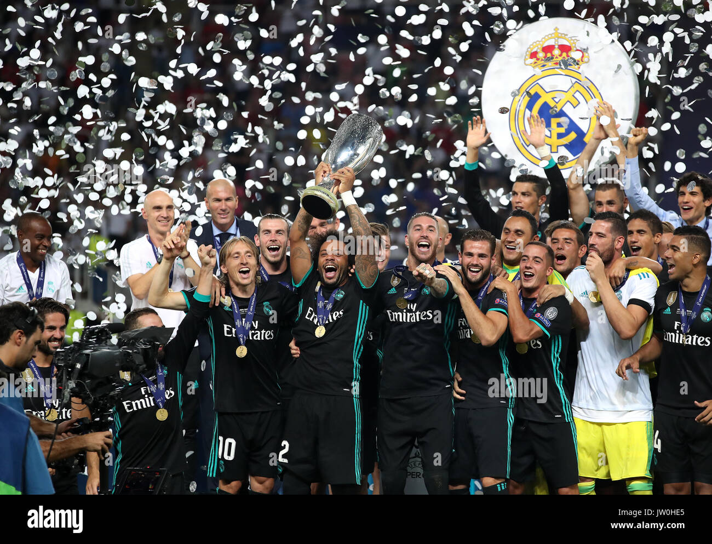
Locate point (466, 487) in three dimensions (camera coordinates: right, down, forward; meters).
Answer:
(0.60, 1.16, 4.65)

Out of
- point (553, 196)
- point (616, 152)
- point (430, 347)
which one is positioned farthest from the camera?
point (616, 152)

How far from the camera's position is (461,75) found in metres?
6.91

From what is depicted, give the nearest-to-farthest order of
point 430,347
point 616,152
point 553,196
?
1. point 430,347
2. point 553,196
3. point 616,152

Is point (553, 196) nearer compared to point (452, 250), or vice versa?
point (553, 196)

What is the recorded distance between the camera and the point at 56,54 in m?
6.62

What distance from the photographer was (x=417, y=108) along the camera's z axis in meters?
6.87

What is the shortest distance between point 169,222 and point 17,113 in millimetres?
1992

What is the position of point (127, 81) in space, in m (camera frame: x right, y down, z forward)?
(-1.76, -1.47, 6.65)

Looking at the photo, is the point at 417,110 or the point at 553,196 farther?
the point at 417,110

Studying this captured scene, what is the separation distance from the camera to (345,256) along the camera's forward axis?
4734 millimetres

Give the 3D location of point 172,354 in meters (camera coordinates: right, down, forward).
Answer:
(-1.00, 0.45, 4.68)

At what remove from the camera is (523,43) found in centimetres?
679

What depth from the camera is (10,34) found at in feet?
21.8

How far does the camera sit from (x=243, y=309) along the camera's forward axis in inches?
187

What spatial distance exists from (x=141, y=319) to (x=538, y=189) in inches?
103

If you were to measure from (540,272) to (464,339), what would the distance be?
0.55 metres

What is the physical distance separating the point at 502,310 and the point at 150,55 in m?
3.71

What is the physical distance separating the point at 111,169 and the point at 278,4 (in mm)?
1885

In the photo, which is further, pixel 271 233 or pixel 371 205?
pixel 371 205

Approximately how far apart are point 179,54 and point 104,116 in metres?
0.78

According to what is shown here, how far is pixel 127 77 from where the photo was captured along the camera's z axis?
666 centimetres

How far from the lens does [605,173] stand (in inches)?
234
